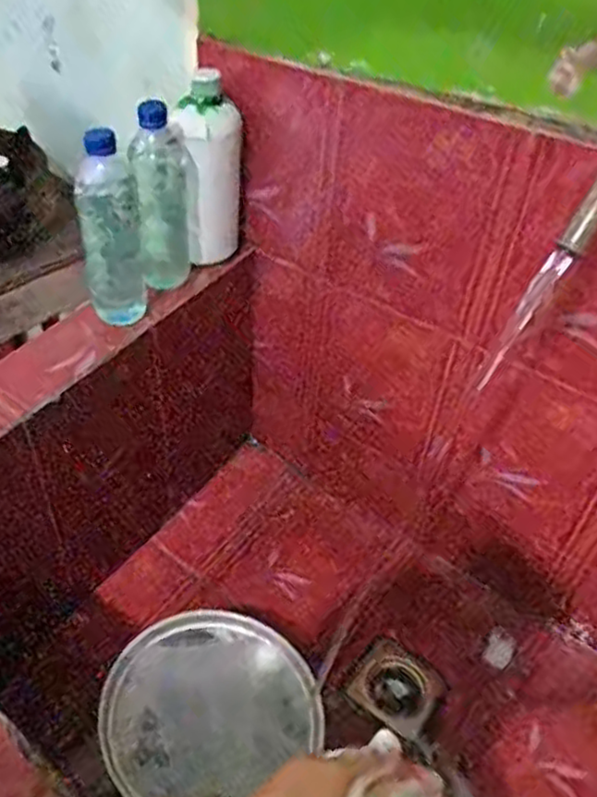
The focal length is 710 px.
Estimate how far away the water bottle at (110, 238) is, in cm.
79.4
